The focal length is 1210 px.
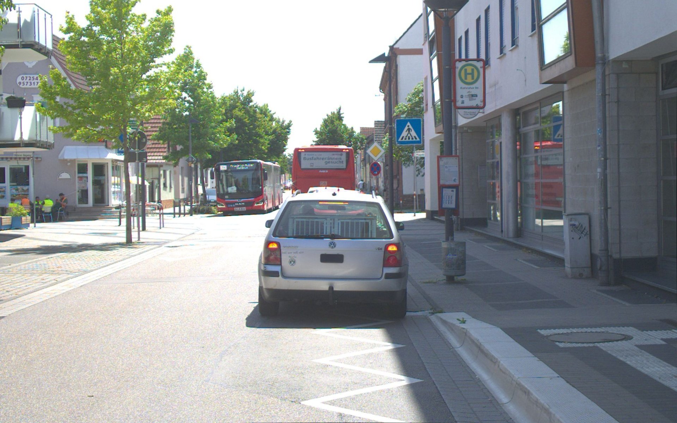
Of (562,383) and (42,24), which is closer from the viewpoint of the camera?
(562,383)

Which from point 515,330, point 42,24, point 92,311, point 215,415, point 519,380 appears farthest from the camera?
point 42,24

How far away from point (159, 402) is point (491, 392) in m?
2.50

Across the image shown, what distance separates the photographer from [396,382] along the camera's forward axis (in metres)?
9.49

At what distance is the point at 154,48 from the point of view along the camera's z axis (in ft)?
108

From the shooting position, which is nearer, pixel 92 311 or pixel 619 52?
pixel 92 311

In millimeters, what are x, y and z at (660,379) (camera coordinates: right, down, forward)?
(2256, 1188, 8406)

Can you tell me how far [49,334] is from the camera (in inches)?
496

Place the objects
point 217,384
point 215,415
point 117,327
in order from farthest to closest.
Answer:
point 117,327 → point 217,384 → point 215,415

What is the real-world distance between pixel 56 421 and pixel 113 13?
27083 millimetres

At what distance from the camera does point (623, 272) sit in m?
17.1

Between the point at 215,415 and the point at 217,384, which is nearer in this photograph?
the point at 215,415

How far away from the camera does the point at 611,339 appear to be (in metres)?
10.4

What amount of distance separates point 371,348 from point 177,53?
23.5 meters

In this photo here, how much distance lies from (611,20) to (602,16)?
0.58ft

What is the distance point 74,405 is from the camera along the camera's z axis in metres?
8.34

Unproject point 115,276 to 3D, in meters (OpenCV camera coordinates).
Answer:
(-3.77, 1.18, 20.64)

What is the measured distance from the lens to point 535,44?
2444 centimetres

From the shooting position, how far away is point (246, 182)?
6459cm

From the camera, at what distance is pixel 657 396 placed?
7.73 m

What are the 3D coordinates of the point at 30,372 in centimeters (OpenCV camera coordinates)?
(-251, 135, 991)

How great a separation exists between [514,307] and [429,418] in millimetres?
7015

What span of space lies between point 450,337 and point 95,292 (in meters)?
7.24
